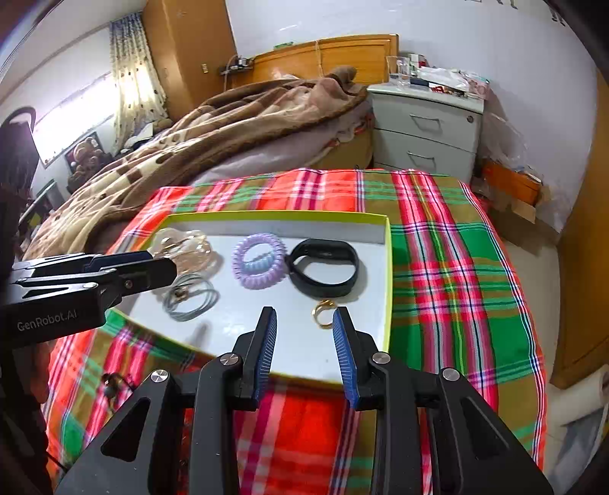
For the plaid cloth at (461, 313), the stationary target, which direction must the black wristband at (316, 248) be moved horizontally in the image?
right
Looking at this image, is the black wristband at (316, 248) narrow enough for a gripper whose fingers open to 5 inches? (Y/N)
Y
